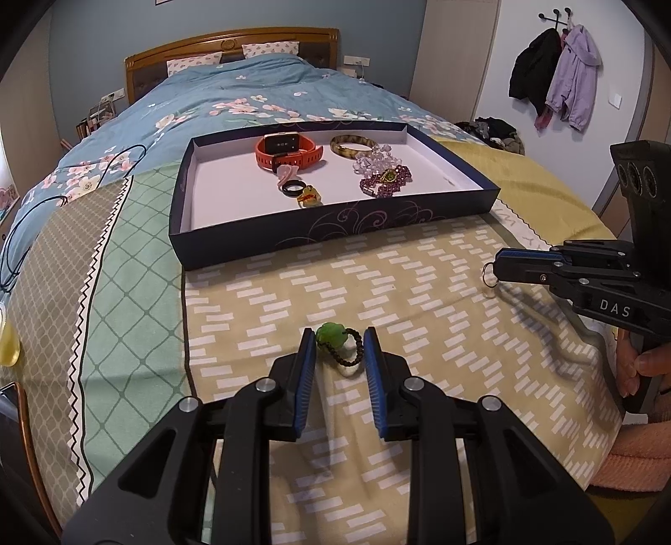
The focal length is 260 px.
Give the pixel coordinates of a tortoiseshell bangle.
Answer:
(352, 144)

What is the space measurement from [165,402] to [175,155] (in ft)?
1.50

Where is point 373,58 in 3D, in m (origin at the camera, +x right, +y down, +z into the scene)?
(0.338, -2.004, 1.813)

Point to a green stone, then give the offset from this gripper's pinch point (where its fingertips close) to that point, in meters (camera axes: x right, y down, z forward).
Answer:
(330,341), offset (-0.003, 0.000, -0.008)

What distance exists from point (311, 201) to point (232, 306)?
10.7cm

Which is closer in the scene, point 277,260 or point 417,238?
point 277,260

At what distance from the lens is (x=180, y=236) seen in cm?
13.3

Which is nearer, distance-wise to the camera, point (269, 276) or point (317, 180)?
point (269, 276)

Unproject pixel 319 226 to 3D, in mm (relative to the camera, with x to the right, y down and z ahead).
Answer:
(-13, -29, 173)

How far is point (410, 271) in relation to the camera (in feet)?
0.58

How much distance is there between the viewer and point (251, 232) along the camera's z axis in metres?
0.15

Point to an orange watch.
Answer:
[289,151]

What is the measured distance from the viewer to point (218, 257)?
0.16 m

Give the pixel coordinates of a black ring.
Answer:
(291,187)

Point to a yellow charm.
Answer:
[308,197]

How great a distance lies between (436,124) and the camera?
80.8 cm

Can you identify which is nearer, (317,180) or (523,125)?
(317,180)

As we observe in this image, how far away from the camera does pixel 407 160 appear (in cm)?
30.4

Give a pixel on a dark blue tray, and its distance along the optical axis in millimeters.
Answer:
[336,228], 181 millimeters

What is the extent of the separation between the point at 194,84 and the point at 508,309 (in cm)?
176.8

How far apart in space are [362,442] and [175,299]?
0.14m

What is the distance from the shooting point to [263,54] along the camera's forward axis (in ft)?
4.41

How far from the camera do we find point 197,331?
0.13 meters
